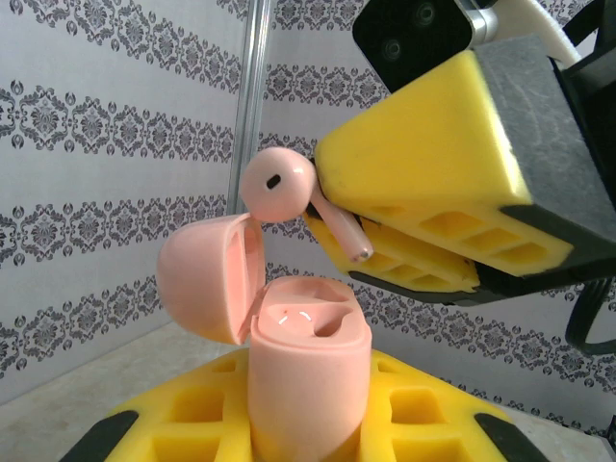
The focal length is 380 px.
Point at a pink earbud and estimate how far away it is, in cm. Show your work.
Location: (281, 185)
Endpoints: (244, 171), (355, 219)
Span in the image = sqrt((355 - 244)^2 + (219 - 171)^2) = 121 px
Actual span ≈ 2.6 cm
Depth = focal length * actual span / span in the image = 380 * 2.6 / 121 = 8.2 cm
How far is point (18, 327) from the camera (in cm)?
44.7
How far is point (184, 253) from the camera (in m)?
0.07
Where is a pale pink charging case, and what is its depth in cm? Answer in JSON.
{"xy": [308, 371], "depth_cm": 5.8}
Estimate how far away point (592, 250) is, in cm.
8.4
